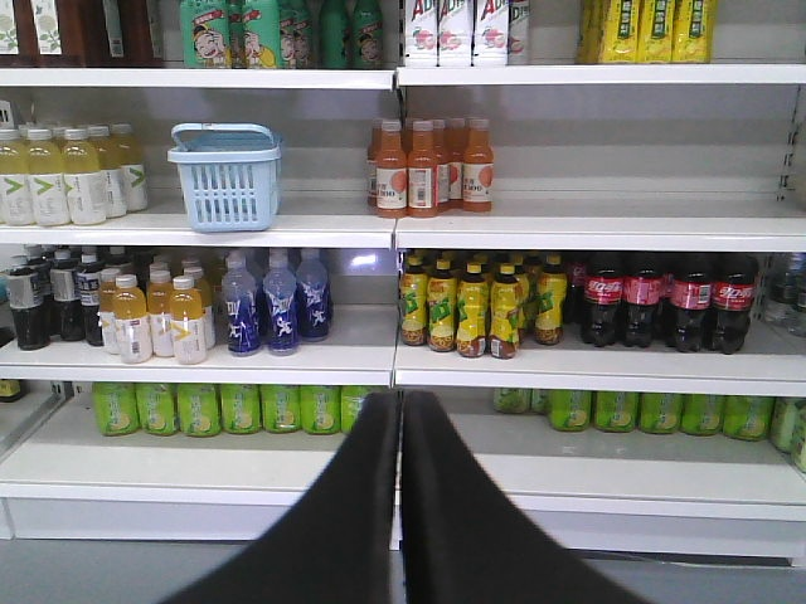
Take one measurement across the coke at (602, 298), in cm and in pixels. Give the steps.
Physical size ≈ 7.4 cm
Opposite edges: (585, 297), (620, 300)
Apparent size = √((620 - 585)² + (300 - 297)²) = 35 px
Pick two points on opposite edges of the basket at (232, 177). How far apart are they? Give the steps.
Physical size ≈ 17.9 cm
Opposite edges: (180, 177), (278, 177)
Apparent size = 278 - 180 = 98 px
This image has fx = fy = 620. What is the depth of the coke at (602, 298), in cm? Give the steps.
Depth = focal length × physical size / apparent size = 620 × 7.4 / 35 = 131.1 cm
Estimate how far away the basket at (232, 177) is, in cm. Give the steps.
Depth = focal length × physical size / apparent size = 620 × 17.9 / 98 = 113.2 cm
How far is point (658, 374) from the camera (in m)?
1.268
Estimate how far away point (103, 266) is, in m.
1.388
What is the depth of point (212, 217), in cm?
117.2
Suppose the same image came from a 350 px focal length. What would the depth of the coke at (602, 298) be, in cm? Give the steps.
Depth = focal length × physical size / apparent size = 350 × 7.4 / 35 = 74.0 cm
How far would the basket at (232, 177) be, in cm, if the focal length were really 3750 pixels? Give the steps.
Depth = focal length × physical size / apparent size = 3750 × 17.9 / 98 = 684.9 cm
